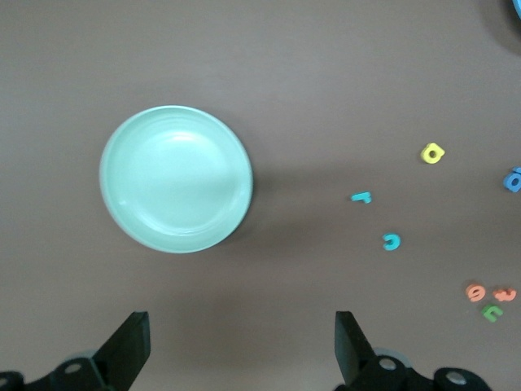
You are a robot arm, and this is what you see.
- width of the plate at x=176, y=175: 20 centimeters
